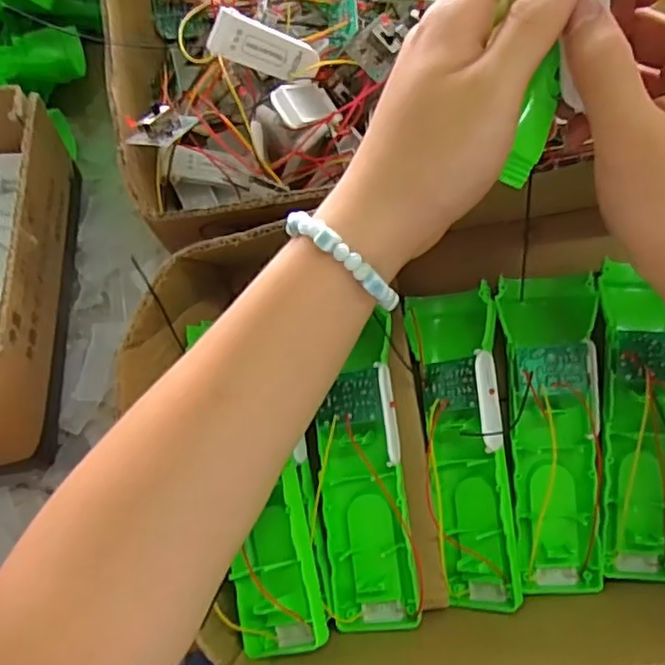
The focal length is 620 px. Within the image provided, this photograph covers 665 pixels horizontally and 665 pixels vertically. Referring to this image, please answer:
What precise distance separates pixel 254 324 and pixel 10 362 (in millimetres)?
143

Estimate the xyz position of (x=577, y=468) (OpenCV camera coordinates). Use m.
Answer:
(0.128, 0.070, 0.316)

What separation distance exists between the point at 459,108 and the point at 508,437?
17.2 centimetres

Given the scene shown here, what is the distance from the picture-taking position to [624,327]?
31.5 centimetres

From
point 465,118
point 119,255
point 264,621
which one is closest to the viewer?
point 465,118

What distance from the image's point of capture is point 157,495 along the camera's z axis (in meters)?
0.239

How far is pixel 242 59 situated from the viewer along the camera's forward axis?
0.306 metres

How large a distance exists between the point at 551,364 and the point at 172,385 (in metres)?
0.185

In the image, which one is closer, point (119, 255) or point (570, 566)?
point (570, 566)

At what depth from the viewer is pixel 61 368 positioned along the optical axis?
0.370 m

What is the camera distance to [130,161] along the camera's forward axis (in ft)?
1.096

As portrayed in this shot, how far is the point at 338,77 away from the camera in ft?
1.116

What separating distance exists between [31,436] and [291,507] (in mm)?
145

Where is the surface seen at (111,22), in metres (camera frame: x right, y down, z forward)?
(-0.120, -0.170, 0.352)

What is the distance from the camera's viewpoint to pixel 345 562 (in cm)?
31.5

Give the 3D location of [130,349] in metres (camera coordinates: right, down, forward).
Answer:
(-0.099, 0.008, 0.315)

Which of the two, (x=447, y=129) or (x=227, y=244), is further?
(x=227, y=244)

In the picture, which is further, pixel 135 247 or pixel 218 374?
pixel 135 247

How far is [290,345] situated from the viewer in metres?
0.238

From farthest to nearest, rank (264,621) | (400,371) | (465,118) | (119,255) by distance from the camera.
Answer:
1. (119,255)
2. (400,371)
3. (264,621)
4. (465,118)

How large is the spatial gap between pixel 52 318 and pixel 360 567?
217mm

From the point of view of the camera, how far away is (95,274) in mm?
403

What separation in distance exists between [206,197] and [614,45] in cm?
24.1
